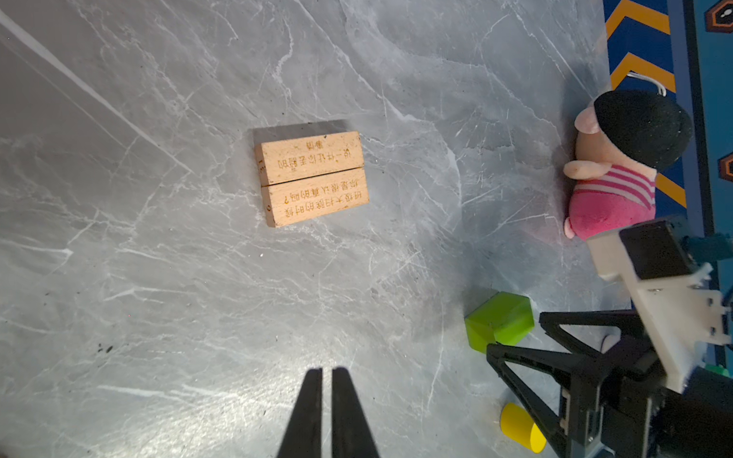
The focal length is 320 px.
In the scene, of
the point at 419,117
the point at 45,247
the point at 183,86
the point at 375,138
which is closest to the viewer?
the point at 45,247

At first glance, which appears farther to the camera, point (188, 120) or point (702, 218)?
point (702, 218)

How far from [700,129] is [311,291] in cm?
63.6

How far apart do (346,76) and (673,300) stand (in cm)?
24.9

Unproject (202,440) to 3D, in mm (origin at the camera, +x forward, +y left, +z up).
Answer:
(190, 97, -116)

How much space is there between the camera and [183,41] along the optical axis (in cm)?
17.2

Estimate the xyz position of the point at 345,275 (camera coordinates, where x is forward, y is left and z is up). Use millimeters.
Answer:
(246, 18, -32)

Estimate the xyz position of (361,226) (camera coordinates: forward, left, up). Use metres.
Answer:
(0.253, 0.006, 0.003)

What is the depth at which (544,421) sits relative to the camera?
0.256m

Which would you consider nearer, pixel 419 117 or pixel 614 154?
pixel 419 117

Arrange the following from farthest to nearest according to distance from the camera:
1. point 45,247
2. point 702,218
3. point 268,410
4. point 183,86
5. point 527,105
point 702,218 → point 527,105 → point 268,410 → point 183,86 → point 45,247

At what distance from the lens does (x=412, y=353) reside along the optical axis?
28.9 centimetres

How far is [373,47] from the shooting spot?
0.256 m

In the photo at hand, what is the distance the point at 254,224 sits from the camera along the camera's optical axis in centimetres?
20.2

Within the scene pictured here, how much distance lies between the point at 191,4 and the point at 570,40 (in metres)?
0.476

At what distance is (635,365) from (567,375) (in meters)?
0.039

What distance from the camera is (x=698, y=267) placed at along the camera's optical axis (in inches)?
8.56

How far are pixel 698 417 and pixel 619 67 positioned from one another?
561mm

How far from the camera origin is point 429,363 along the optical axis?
30.2cm

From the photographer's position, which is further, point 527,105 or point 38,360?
point 527,105

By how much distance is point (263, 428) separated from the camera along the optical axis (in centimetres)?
21.2

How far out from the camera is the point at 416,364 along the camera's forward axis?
293 millimetres

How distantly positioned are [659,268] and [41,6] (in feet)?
1.200
